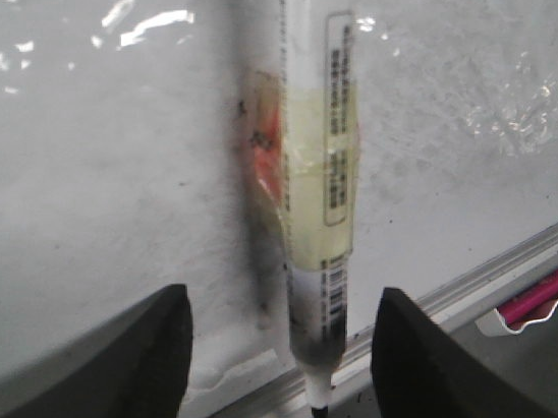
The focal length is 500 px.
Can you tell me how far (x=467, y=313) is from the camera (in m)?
0.192

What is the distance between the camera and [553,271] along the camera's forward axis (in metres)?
0.216

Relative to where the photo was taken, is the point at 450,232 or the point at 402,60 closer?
the point at 402,60

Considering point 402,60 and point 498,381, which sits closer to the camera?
point 498,381

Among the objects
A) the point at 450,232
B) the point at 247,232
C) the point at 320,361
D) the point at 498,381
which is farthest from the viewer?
the point at 450,232

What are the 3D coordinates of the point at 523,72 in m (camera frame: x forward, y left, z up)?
(0.169, -0.083, 0.047)

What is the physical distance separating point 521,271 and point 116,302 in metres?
0.161

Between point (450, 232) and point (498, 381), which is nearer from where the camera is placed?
point (498, 381)

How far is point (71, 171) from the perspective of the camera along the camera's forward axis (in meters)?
0.103

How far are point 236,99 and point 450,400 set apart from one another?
0.076 meters

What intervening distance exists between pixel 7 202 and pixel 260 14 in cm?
6.6

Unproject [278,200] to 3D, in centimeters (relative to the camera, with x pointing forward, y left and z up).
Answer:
(9.5, 0.0, 0.2)

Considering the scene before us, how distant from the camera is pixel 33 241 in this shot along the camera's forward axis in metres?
0.104

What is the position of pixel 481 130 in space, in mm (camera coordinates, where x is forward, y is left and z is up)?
(167, -68, 26)

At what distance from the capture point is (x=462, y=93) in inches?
6.14

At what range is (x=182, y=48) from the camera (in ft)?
0.346

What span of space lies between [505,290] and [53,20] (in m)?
0.183

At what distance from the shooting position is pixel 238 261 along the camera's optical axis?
0.133 meters

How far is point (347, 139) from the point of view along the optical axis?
0.271 feet

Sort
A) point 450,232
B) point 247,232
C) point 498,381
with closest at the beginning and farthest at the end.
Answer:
point 498,381 < point 247,232 < point 450,232

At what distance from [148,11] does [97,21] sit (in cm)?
1.0

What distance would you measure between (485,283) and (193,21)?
0.150 m

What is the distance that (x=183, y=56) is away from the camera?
10.6 cm
